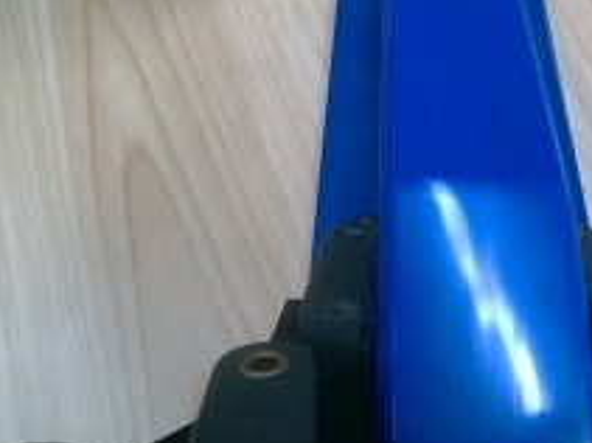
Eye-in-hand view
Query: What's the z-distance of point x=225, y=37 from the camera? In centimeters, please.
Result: 15.9 centimeters.
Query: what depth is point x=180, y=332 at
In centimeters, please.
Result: 13.2 centimeters.
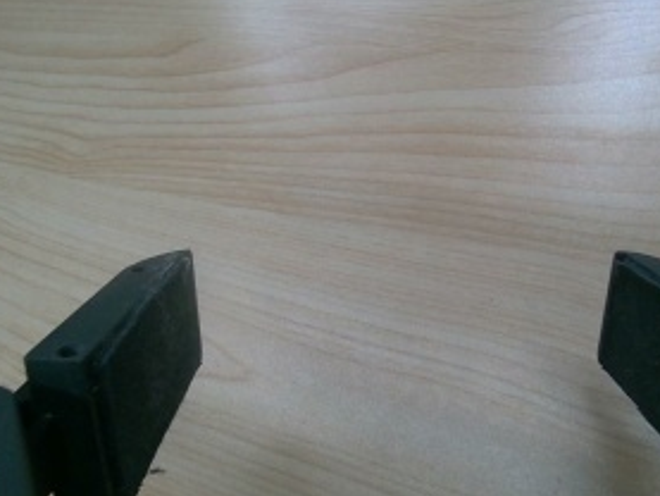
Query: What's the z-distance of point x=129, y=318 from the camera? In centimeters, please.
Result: 7.4 centimeters.
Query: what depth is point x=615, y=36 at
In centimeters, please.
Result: 17.3 centimeters.
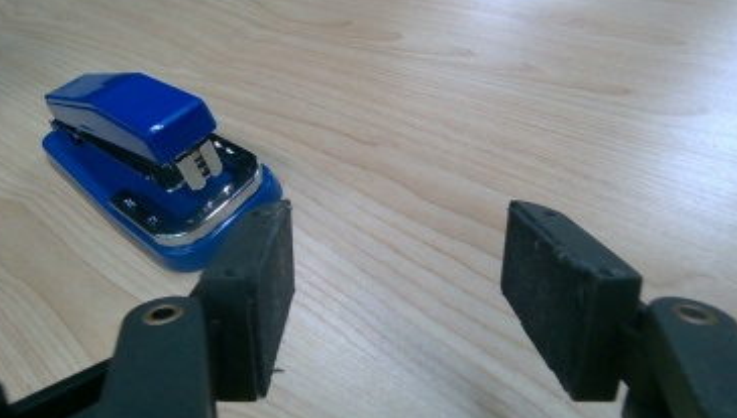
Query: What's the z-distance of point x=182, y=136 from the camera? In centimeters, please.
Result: 14.4 centimeters.
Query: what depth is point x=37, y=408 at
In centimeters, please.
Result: 5.9 centimeters.
